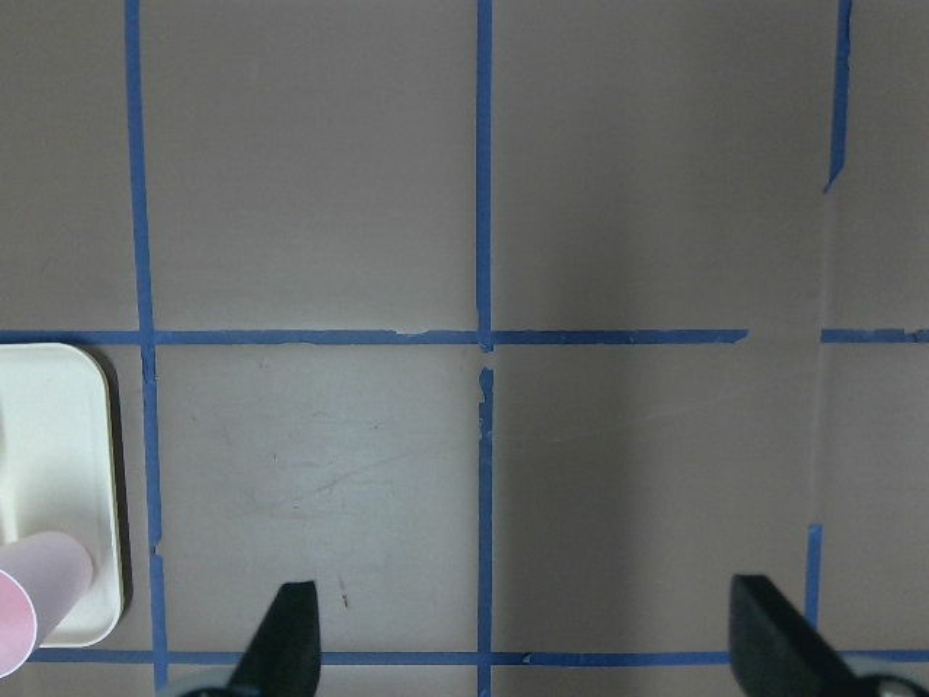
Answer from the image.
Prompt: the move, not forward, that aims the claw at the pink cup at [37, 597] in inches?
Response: left by 11.1 inches, down by 4.9 inches

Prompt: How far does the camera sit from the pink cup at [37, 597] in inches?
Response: about 16.4 inches

